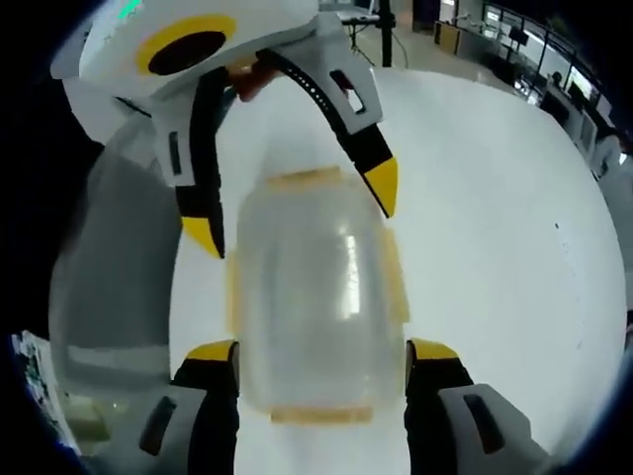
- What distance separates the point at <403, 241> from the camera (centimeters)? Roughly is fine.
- About 20 centimetres from the camera.
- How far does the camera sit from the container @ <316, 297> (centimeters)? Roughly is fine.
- It's about 19 centimetres away.
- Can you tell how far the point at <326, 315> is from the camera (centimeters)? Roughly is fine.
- About 19 centimetres.
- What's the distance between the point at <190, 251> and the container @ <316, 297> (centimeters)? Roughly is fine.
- It's about 18 centimetres.
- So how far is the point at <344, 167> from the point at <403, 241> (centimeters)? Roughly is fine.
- Around 12 centimetres.
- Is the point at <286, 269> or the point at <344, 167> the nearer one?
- That would be the point at <286, 269>.
